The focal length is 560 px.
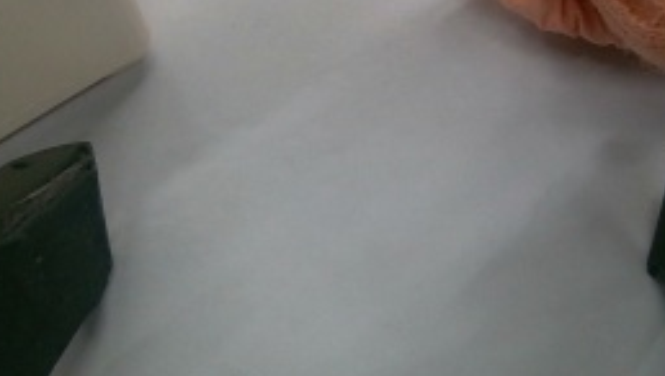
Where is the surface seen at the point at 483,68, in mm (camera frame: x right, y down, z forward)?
(31, -24, 113)

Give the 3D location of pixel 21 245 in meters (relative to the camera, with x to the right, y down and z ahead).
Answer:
(-0.037, 0.007, 0.067)

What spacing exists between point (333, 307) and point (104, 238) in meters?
0.038

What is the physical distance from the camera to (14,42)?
0.091 metres

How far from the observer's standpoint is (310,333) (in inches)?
3.63

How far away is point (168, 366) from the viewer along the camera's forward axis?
0.090m

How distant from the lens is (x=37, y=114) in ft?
0.312

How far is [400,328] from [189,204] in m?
0.043

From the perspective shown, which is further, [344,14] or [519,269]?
[344,14]

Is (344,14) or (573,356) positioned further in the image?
(344,14)

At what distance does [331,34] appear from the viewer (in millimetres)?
115

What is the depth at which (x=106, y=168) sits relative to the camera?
4.07 inches

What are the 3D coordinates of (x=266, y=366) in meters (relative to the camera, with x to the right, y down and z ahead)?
(-0.010, 0.029, 0.090)

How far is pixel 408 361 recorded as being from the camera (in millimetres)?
91

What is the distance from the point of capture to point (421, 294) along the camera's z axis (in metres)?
0.095

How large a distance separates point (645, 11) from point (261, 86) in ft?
0.222

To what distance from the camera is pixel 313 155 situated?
0.105 metres

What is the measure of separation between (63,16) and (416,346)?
0.080 meters

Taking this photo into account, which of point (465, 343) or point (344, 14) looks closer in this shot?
point (465, 343)

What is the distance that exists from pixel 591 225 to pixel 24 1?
102mm
